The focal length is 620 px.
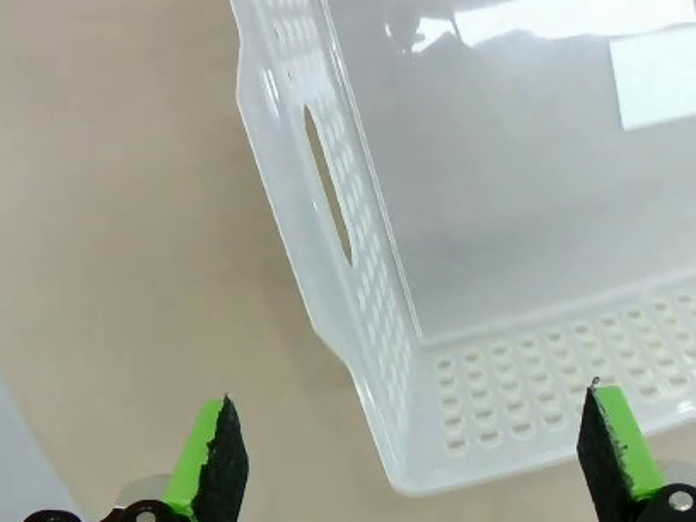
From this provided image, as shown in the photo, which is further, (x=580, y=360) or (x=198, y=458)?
(x=580, y=360)

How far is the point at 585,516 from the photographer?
304mm

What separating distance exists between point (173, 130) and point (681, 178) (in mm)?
211

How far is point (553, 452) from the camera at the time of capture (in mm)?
194

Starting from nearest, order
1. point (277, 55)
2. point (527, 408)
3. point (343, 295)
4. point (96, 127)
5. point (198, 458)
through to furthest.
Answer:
point (198, 458) → point (277, 55) → point (343, 295) → point (527, 408) → point (96, 127)

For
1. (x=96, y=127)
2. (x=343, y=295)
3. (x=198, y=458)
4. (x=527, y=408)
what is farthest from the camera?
(x=96, y=127)

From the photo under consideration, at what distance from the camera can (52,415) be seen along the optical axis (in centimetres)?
30.3

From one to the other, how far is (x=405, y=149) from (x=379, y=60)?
36 mm

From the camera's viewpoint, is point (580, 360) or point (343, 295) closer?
point (343, 295)

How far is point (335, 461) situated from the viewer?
11.66 inches

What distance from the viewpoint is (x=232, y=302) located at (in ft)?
0.875

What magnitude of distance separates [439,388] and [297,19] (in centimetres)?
14.9

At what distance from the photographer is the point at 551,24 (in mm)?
212

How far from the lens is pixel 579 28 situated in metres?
0.212

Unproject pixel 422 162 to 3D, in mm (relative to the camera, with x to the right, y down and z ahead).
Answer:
(29, -38, 237)

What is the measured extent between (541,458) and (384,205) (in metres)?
0.114

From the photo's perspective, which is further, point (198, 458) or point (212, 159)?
point (212, 159)

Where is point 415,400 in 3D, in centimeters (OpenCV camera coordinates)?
(2.6, 5.5, 23.8)

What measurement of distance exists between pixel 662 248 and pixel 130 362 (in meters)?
0.249

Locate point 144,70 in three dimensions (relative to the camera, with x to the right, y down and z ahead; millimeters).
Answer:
(-83, -75, 231)

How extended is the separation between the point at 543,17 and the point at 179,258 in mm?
178

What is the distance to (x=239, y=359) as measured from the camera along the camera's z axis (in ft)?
0.910

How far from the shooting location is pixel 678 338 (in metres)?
0.219
